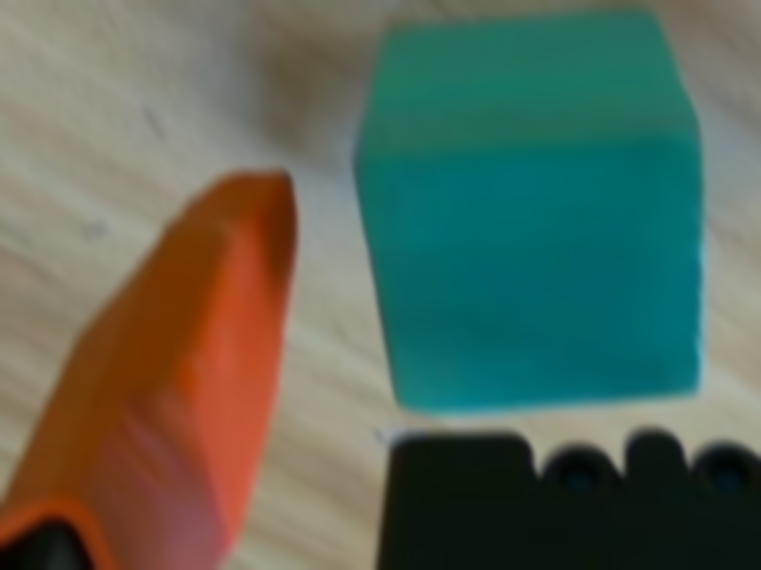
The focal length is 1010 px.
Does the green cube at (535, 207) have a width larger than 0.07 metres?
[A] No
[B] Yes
[A] No
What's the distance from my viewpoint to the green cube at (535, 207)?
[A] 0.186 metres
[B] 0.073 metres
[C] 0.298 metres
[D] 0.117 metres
[D] 0.117 metres
